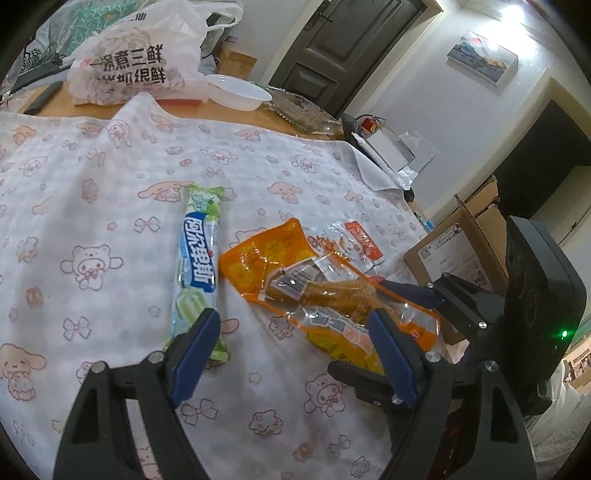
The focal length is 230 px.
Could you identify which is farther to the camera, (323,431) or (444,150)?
(444,150)

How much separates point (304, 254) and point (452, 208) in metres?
1.87

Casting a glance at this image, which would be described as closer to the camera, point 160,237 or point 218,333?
point 218,333

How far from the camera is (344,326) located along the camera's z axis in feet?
0.49

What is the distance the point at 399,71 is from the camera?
145.5 cm

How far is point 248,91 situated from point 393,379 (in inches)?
19.86

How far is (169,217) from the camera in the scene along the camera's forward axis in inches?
6.22

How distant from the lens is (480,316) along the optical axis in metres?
0.13

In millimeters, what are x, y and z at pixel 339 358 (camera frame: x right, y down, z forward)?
(33, 79, 150)

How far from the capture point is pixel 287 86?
1.64 m

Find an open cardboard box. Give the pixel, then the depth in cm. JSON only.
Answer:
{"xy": [462, 251], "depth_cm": 23.2}

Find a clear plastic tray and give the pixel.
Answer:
[303, 111]

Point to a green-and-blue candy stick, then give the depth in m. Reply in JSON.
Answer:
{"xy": [198, 266], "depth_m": 0.137}

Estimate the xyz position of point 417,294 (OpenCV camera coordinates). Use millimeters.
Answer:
(104, 38, 168)

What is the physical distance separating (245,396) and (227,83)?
50.3cm

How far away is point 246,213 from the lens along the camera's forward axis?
0.664ft

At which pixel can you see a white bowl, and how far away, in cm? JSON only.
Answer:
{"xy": [240, 96], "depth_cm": 32.0}

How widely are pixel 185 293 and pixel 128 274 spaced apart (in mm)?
44

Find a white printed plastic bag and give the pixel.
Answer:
(137, 70)

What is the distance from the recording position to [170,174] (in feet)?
0.60

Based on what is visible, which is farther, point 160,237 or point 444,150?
point 444,150

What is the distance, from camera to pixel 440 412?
0.04m
